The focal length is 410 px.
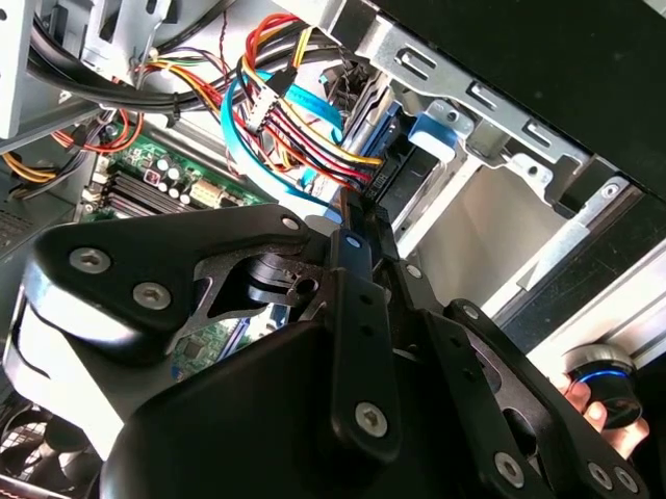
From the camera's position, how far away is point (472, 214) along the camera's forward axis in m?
0.270

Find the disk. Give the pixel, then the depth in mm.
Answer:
(426, 129), 140 mm

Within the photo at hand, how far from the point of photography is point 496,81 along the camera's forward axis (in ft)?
0.389

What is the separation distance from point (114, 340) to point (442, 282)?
22.6 cm

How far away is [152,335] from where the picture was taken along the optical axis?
68mm

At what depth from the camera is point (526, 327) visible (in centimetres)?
16.4

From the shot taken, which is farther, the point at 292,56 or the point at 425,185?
the point at 292,56

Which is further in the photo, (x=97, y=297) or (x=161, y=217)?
(x=161, y=217)

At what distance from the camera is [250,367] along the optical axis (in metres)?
0.073

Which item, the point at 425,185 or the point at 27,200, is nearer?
the point at 425,185

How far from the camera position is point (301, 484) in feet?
0.192

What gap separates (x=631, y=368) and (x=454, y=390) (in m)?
0.406

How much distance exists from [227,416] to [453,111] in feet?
0.391

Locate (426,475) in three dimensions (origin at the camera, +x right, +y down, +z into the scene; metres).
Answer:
(0.016, 0.038, 0.068)

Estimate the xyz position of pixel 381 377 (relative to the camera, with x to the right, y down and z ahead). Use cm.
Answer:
(0.9, 2.3, 7.4)

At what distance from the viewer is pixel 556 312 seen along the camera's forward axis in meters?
0.159

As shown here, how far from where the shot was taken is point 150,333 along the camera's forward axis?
0.068 meters

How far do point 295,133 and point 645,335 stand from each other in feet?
1.334
